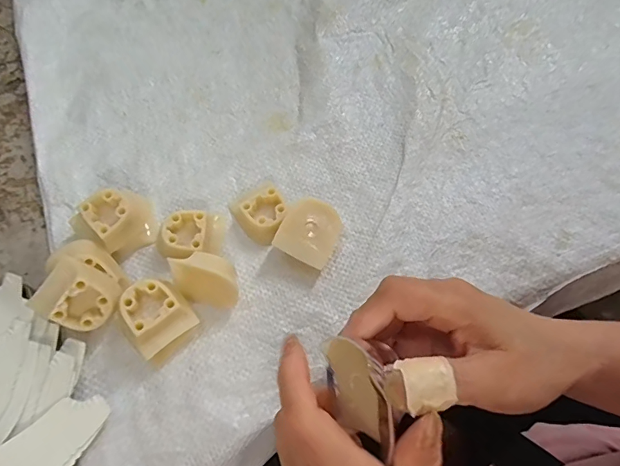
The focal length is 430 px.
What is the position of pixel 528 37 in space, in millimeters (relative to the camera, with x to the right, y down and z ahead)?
(204, -181, 403)

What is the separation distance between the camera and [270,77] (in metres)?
0.379

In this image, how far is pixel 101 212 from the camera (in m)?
0.297

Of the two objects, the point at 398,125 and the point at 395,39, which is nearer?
the point at 398,125

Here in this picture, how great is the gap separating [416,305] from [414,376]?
34 mm

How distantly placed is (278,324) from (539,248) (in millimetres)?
198

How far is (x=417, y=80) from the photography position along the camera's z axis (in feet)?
1.227

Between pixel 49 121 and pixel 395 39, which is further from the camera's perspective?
pixel 395 39

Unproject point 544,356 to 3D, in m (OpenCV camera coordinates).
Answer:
(0.108, 0.057, 0.200)

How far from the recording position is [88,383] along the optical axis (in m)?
0.269

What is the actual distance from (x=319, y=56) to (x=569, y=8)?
253mm

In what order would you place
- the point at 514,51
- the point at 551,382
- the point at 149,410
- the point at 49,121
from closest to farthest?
the point at 551,382, the point at 149,410, the point at 49,121, the point at 514,51

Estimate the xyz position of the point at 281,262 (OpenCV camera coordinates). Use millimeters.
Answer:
(-20, 21, 310)

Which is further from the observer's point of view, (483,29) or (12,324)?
(483,29)

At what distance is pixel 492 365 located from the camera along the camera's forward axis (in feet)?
0.622

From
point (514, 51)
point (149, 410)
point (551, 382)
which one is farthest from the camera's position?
point (514, 51)

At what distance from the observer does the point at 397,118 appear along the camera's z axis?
36.1 centimetres

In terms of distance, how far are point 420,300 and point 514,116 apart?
0.243 metres

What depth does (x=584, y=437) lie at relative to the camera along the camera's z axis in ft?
1.116

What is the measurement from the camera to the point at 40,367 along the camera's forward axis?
0.260 m

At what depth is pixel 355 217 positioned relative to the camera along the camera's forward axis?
0.326 metres

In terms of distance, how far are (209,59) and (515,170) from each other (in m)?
0.276

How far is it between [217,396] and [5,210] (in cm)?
21.5
